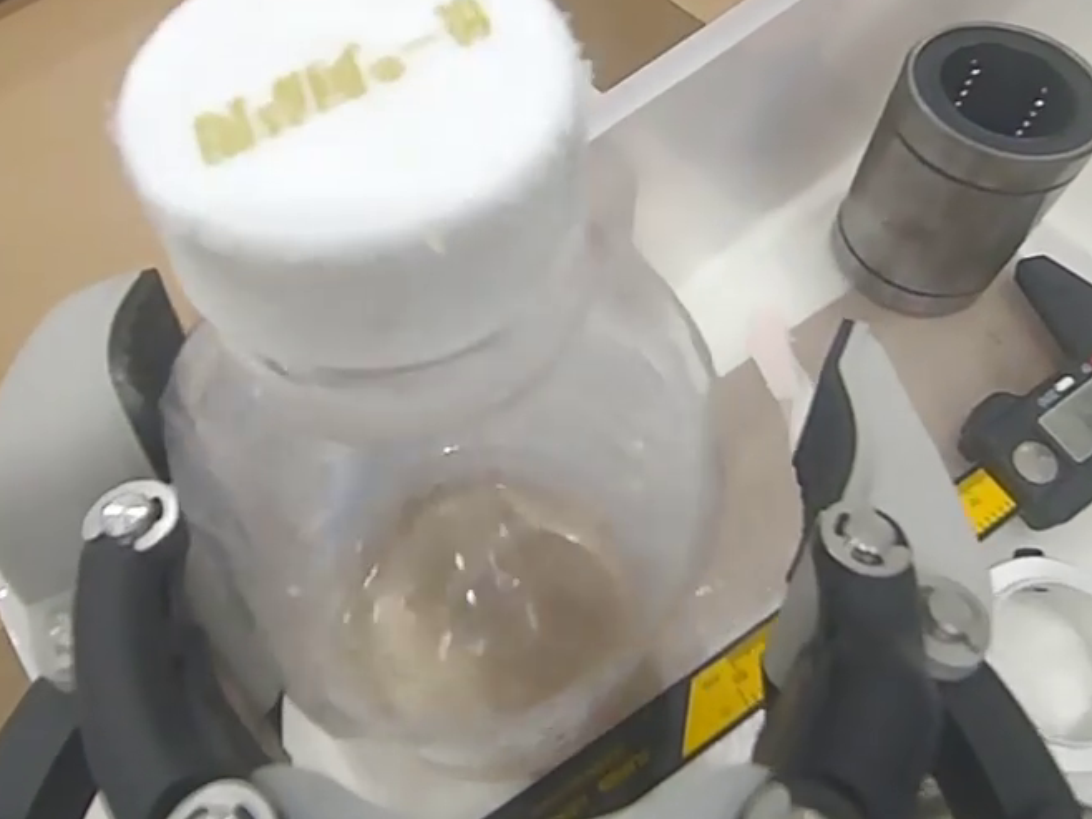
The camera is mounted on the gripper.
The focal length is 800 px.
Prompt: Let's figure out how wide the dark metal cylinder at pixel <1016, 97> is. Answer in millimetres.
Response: About 48 mm.

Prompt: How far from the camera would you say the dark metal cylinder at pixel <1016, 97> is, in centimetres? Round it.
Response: About 21 cm.

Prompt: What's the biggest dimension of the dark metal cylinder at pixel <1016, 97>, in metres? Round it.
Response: About 0.08 m.

